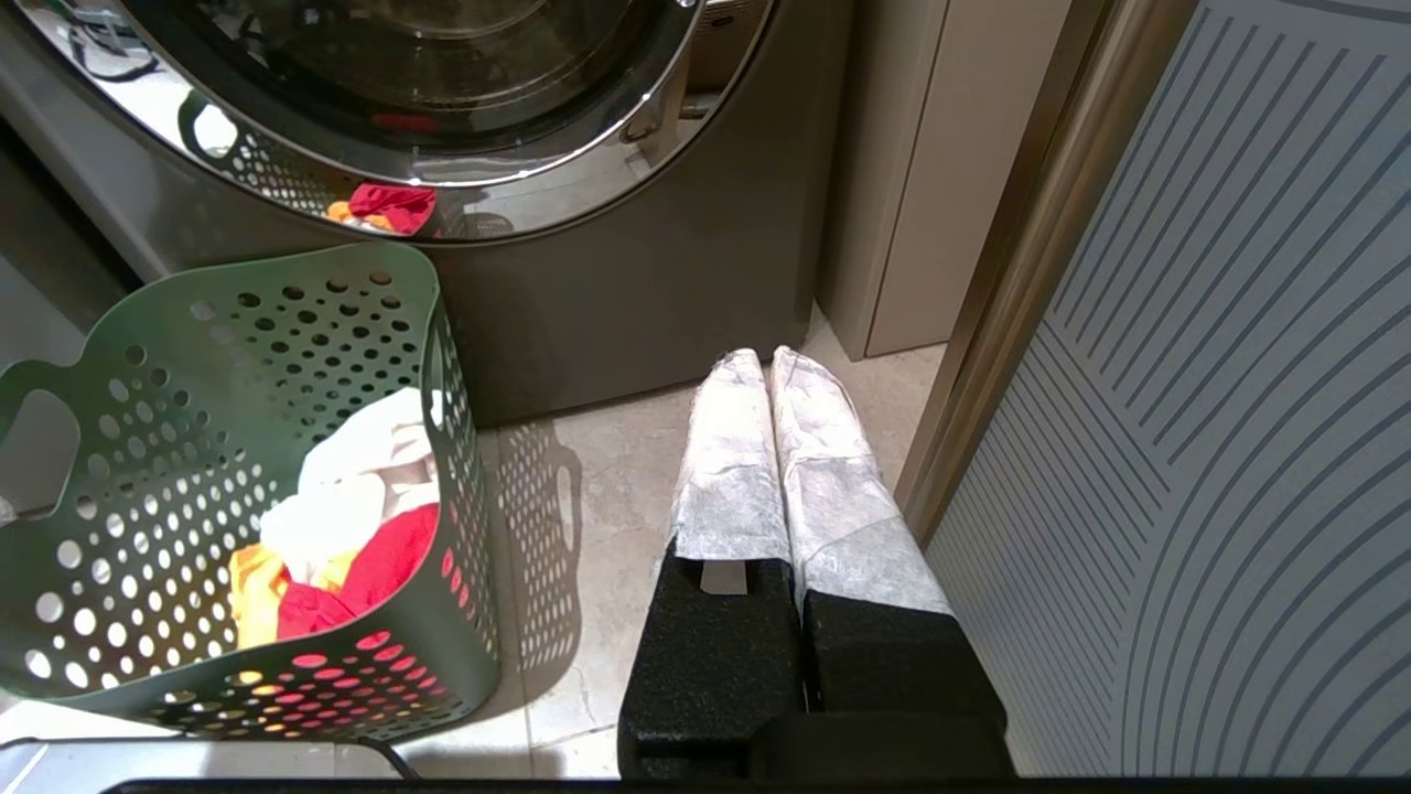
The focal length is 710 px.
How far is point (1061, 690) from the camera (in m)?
0.473
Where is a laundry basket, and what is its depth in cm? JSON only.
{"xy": [247, 351], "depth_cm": 66.8}
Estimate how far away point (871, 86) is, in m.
0.674
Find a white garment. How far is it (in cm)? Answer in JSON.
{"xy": [369, 470], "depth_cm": 71.9}
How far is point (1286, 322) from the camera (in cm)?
26.3
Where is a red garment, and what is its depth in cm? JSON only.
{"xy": [404, 205], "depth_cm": 60.1}
